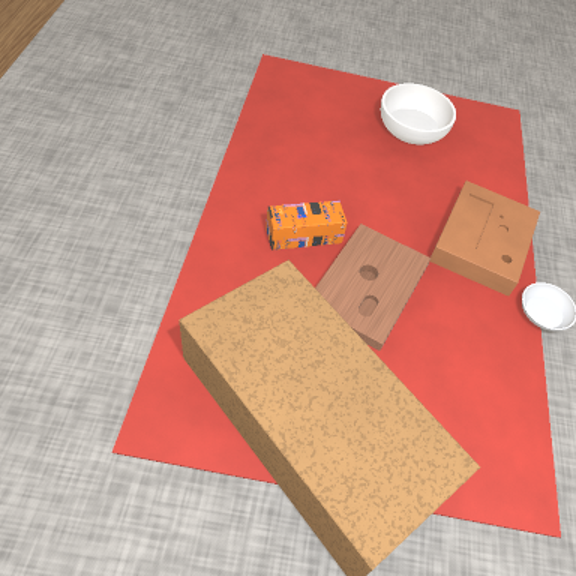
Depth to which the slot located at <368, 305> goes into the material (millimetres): 6
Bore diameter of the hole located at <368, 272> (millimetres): 19
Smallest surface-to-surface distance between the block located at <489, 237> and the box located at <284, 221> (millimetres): 95
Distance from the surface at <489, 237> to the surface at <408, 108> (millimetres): 245
